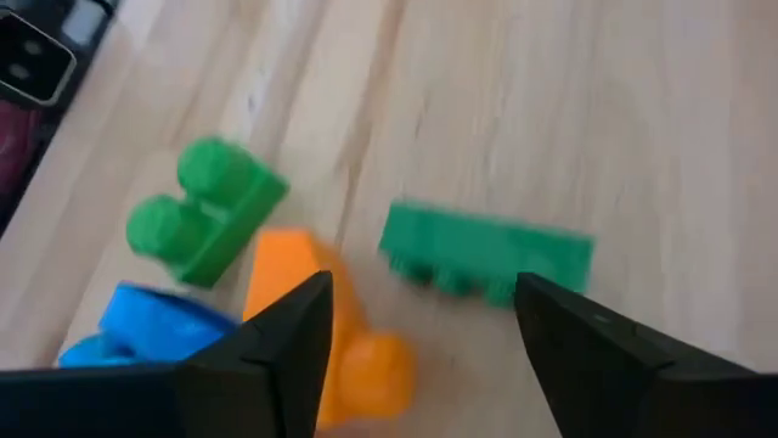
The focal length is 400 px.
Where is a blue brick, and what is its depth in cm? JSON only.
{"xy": [147, 327], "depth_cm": 14.4}
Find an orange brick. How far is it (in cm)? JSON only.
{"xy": [375, 374], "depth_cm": 11.6}
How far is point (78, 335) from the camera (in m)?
0.196
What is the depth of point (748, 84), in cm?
13.8
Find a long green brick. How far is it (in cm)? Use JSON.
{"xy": [486, 254], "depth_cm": 12.4}
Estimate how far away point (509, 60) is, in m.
0.172
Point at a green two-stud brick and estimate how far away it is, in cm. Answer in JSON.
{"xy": [208, 219], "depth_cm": 17.0}
